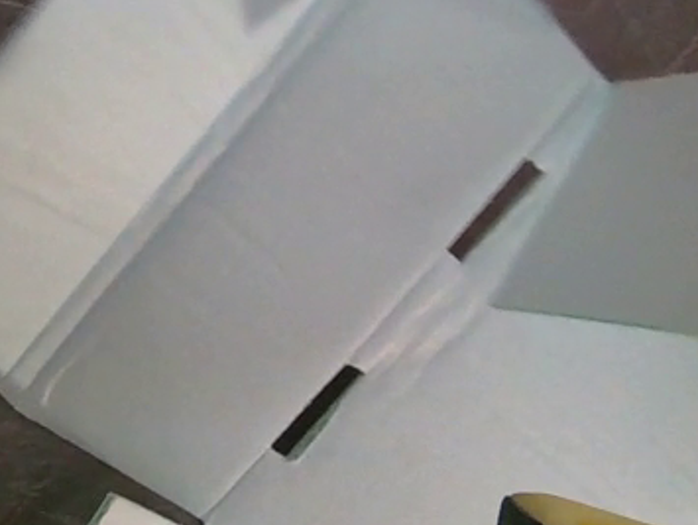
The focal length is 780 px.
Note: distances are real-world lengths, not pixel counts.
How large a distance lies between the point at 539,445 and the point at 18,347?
10.5 cm

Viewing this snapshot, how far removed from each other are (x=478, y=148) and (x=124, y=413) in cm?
7.0

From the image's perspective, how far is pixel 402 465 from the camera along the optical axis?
0.15 metres

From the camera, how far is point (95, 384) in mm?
111

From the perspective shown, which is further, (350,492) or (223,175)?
(350,492)

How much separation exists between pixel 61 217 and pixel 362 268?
0.05m

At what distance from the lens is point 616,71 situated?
206 millimetres

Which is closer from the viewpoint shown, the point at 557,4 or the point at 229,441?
the point at 229,441

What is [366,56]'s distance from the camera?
11.5 cm

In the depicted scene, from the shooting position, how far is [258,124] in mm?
110

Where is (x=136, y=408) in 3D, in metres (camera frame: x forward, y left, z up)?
(0.116, 0.033, -0.022)

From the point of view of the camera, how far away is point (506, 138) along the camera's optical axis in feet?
0.43

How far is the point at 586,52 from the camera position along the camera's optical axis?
7.86 inches

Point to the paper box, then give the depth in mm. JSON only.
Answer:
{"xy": [362, 170], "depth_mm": 120}

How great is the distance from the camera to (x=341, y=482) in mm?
141

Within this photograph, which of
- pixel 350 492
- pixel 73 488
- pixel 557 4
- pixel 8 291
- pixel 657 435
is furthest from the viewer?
pixel 557 4

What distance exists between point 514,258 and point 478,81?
31mm

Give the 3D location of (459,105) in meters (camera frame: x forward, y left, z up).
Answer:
(0.124, -0.017, 0.025)
